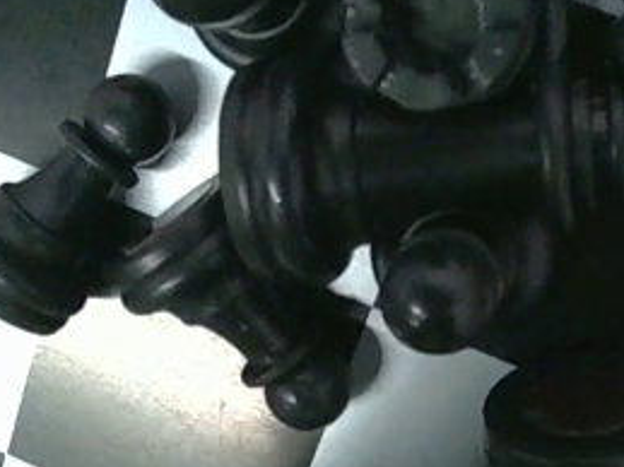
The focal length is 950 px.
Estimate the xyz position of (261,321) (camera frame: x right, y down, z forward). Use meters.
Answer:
(-0.004, 0.008, 0.082)

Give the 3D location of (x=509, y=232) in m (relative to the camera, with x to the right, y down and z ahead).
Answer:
(0.015, 0.000, 0.074)

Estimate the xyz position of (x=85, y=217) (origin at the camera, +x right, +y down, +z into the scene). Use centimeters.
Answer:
(-2.1, -0.1, 8.7)

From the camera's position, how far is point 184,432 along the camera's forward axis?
9.6 centimetres

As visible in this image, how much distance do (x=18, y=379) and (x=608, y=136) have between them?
2.57 inches

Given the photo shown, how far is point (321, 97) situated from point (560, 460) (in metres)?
0.03

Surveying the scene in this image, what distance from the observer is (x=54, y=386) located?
9.9cm

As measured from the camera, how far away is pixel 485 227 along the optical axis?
0.07 metres

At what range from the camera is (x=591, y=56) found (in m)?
0.08

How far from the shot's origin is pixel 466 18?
0.194 ft

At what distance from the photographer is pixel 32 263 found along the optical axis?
0.273 ft

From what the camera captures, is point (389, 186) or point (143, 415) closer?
point (389, 186)

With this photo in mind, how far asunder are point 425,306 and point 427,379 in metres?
0.03

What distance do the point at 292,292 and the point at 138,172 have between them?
1.9 cm

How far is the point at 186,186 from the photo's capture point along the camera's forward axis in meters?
0.09

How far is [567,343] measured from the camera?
0.09 meters

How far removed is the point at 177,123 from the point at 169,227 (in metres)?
0.01

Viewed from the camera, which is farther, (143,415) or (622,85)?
(143,415)

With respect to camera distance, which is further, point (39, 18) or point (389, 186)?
point (39, 18)

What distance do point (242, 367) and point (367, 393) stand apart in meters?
0.01

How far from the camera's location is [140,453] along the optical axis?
98mm
